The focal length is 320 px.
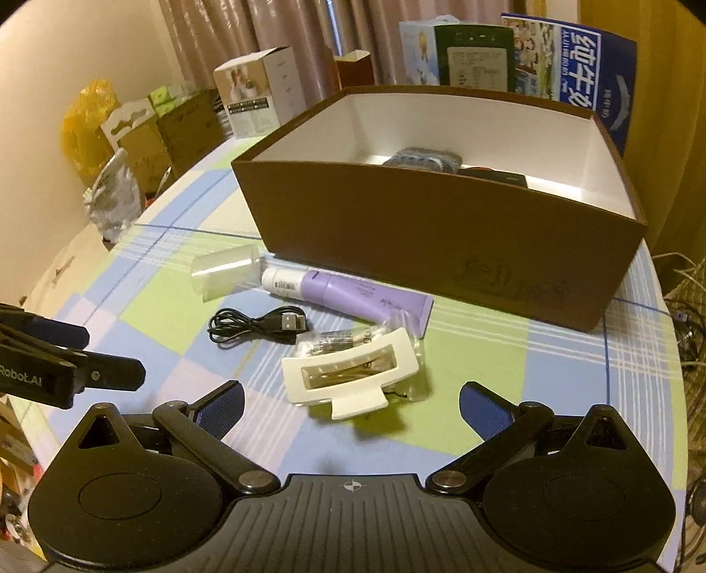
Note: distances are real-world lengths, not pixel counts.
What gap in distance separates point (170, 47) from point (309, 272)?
6.765 feet

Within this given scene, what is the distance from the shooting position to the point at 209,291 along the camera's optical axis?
335 mm

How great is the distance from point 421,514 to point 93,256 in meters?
1.496

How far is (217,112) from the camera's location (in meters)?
1.272

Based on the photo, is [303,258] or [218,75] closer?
[303,258]

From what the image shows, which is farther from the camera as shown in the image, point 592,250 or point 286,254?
point 286,254

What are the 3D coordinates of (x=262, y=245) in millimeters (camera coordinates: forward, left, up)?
(382, 107, 70)

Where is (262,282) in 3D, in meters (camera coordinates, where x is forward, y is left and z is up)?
(0.312, 0.087, 0.021)

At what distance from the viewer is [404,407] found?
22.4cm

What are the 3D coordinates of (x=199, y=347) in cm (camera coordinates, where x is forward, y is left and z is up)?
(29.3, 14.7, -4.2)

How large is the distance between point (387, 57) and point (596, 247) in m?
1.430

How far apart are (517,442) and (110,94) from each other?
1.809 m

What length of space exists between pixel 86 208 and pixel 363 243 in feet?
4.008

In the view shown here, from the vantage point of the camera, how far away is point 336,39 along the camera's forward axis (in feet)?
3.654

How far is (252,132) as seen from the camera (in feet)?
2.096

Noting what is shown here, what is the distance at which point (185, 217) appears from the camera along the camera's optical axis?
1.551ft

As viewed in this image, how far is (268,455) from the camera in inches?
8.44

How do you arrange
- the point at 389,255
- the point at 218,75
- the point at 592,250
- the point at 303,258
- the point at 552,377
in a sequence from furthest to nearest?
the point at 218,75, the point at 303,258, the point at 389,255, the point at 552,377, the point at 592,250

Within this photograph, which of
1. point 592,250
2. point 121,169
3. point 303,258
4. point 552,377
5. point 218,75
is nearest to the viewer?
point 592,250

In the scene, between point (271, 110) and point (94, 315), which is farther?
point (271, 110)

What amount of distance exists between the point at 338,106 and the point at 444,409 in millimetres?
398

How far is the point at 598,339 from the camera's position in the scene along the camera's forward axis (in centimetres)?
22.3

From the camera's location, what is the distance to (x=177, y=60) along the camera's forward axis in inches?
52.97
